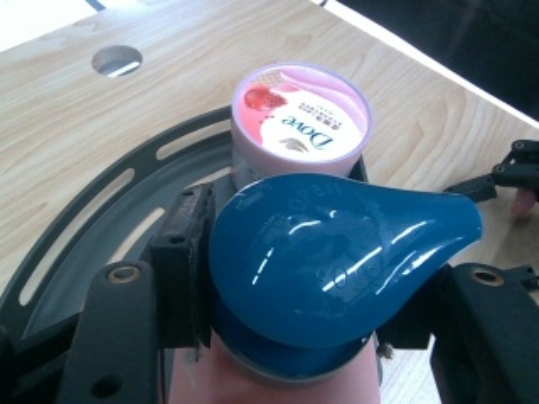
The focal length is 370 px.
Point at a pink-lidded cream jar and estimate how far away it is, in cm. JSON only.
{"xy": [302, 120], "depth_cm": 24.1}
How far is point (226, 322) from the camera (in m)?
0.083
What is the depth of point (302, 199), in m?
0.080
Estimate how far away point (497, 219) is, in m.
0.299
